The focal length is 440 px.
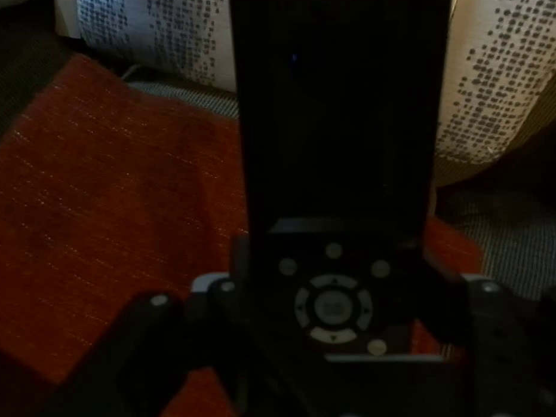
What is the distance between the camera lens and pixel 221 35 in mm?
488

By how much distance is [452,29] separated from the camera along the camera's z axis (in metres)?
0.447

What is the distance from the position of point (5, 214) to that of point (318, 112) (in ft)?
1.179

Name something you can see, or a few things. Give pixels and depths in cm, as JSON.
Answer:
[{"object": "remote", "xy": [340, 141], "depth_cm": 13.1}]

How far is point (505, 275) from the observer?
0.582 meters

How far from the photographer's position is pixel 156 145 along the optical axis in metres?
0.429

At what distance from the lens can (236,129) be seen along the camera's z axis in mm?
449

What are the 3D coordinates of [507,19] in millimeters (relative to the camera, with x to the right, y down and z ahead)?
(220, -183, 440)

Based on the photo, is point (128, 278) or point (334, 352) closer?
point (334, 352)

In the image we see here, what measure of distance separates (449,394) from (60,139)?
42.4 centimetres

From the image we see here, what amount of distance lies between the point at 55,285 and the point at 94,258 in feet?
0.132

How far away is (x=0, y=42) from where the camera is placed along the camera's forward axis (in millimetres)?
546

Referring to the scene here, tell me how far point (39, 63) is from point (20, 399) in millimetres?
450

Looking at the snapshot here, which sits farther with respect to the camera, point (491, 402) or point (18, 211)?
point (18, 211)

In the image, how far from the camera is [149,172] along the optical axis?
0.414m

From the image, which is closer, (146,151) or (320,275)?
(320,275)

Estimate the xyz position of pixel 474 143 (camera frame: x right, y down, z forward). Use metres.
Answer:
(0.219, -0.073, 0.508)

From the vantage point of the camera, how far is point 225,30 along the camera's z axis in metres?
0.484
